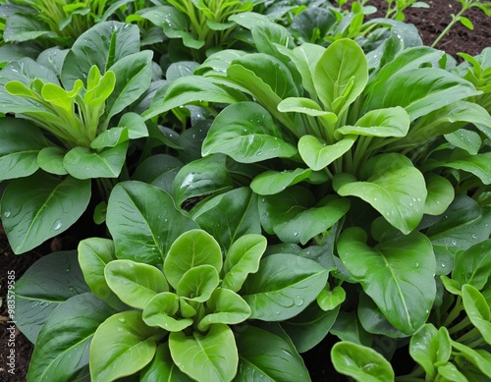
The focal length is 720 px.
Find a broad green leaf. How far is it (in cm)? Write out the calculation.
Pixel: (423, 91)
Edges: (370, 98), (473, 85)
Span in pixels = √((473 − 370)² + (98 − 85)²) = 104 px
True span ≈ 11.4 cm
Depth = focal length × true span / span in pixels = 720 × 11.4 / 104 = 78.9 cm
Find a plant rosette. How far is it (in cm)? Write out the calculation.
Pixel: (166, 300)
Edges: (19, 300), (313, 302)
Span in pixels = √((313 − 19)² + (302 − 300)²) = 294 px
True span ≈ 30.6 cm
Depth = focal length × true span / span in pixels = 720 × 30.6 / 294 = 74.9 cm
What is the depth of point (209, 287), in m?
0.734
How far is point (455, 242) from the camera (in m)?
0.795
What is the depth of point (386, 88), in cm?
81.2
